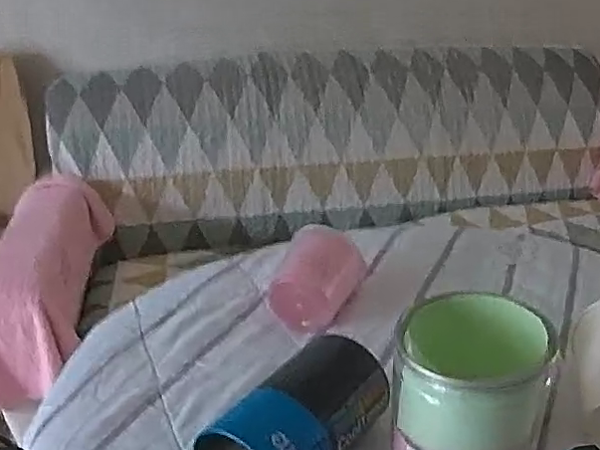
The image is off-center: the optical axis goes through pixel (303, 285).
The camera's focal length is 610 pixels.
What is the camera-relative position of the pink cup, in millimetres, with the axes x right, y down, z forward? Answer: (22, -1, 480)
